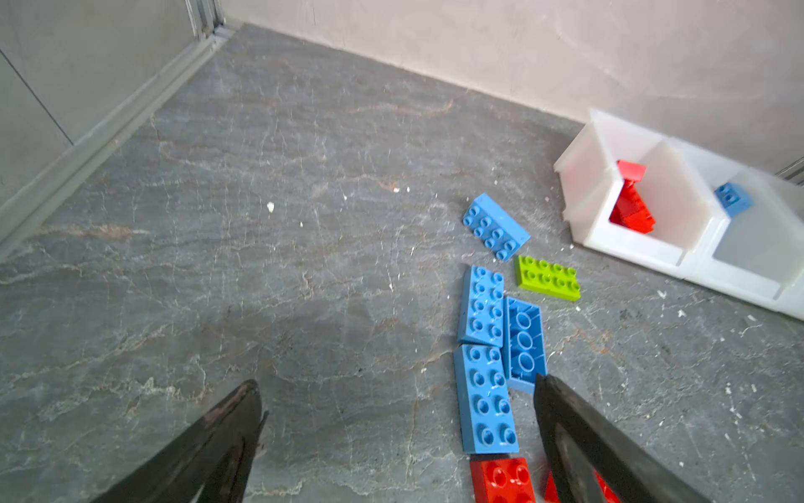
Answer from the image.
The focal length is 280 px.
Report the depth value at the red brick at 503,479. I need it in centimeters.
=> 17.3 cm, roughly.
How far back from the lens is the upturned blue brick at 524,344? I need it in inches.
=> Roughly 9.2 in.
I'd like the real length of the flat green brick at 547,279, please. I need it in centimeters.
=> My estimate is 6.7 cm.
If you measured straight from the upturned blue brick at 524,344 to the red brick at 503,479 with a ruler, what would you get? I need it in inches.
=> Roughly 3.6 in.
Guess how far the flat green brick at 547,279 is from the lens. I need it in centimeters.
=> Approximately 28.0 cm.
